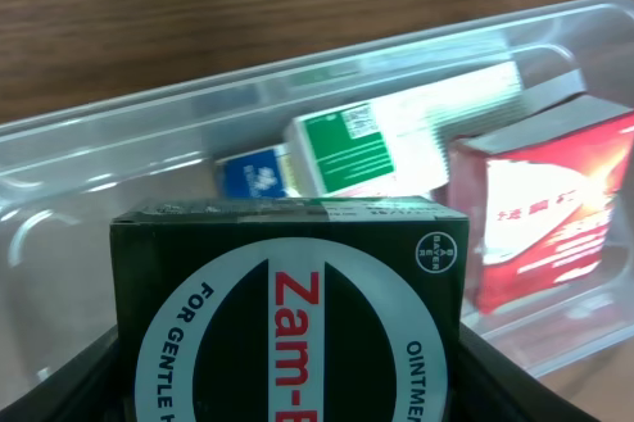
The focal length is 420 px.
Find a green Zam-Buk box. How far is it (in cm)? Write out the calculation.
Pixel: (289, 295)
Edges: (117, 309), (460, 309)
Size in pixels = 460 - 117 = 343 px
Physical size ~ 5.9 cm
Depth = focal length * physical size / size in pixels = 420 * 5.9 / 343 = 7.2 cm
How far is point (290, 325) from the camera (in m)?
0.07
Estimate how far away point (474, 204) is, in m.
0.17
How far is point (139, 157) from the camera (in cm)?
22.6
